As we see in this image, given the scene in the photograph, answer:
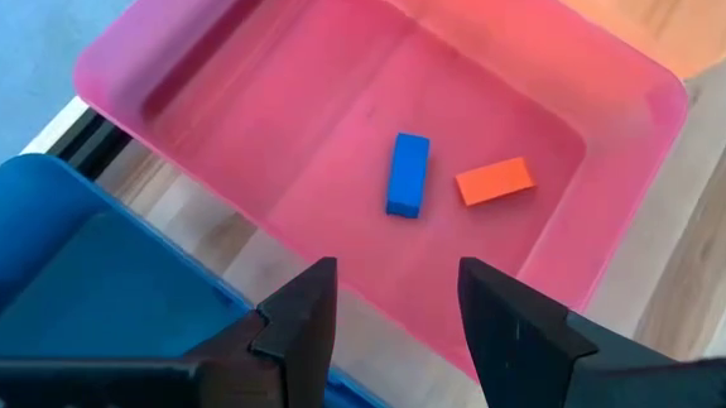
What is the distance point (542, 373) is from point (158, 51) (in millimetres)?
243

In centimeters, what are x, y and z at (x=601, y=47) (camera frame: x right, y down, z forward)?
(12.9, -8.4, 21.8)

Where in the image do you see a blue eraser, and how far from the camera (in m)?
(407,174), 0.245 m

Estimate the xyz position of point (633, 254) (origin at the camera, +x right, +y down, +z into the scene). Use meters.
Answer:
(0.171, 0.032, 0.255)

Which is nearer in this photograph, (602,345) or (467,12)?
(602,345)

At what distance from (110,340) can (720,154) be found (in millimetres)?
401

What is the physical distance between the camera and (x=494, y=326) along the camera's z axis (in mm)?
83

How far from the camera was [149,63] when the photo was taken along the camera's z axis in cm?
22.7

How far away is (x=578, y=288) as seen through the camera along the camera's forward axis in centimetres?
18.9

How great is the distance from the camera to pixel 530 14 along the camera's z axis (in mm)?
228

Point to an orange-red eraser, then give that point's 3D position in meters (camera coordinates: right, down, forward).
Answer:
[493,180], at (0.079, -0.015, 0.248)

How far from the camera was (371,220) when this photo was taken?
247 millimetres

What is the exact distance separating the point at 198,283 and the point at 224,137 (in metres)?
0.089

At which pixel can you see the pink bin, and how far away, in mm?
[618,191], 214 mm

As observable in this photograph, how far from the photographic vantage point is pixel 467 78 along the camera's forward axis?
272mm

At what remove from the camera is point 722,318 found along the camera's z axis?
0.821ft

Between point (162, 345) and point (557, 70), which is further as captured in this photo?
point (557, 70)

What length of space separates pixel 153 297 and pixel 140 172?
0.074 metres

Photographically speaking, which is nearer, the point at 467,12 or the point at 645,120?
the point at 645,120

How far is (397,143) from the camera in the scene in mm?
249
